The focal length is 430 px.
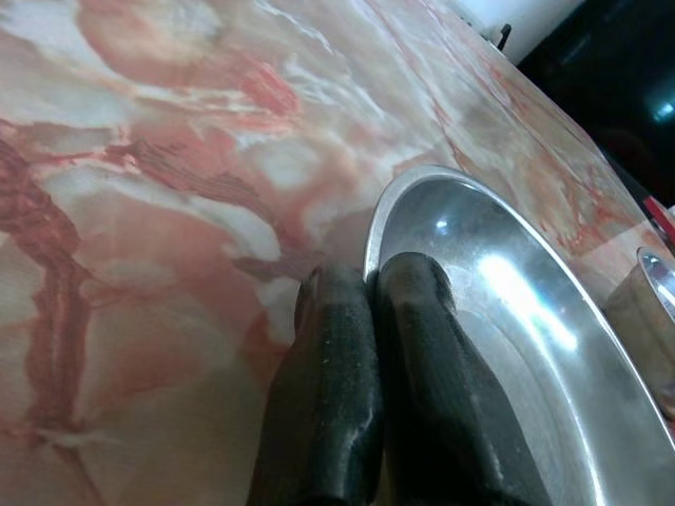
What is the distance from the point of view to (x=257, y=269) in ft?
0.486

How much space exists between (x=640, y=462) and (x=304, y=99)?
0.803 feet

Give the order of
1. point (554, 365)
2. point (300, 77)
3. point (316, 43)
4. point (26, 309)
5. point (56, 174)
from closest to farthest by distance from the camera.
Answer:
point (26, 309) < point (56, 174) < point (554, 365) < point (300, 77) < point (316, 43)

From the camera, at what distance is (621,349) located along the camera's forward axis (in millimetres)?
218

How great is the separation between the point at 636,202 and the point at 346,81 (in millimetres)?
729

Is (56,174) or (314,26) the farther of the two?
(314,26)

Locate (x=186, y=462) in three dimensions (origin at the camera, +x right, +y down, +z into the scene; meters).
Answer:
(-0.037, 0.050, 0.103)

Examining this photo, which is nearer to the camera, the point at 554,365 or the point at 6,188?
the point at 6,188

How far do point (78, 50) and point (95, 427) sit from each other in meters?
0.138

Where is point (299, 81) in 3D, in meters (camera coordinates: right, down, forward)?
(-0.024, -0.101, 0.248)

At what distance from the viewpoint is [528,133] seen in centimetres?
55.7

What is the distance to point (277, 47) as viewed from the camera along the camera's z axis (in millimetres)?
258

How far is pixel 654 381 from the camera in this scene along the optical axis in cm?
27.6

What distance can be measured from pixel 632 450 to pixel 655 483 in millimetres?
14

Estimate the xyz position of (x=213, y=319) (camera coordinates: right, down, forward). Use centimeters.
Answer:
(-3.8, 2.0, 12.7)

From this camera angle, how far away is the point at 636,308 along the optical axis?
289 millimetres

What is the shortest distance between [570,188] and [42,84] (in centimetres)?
54.1

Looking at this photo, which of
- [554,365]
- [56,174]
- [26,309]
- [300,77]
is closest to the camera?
[26,309]

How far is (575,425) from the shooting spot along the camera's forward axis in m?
0.206

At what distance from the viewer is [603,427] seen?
0.205 meters

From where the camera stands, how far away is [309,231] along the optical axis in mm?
176

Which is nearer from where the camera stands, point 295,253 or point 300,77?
point 295,253

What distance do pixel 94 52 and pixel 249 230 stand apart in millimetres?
92
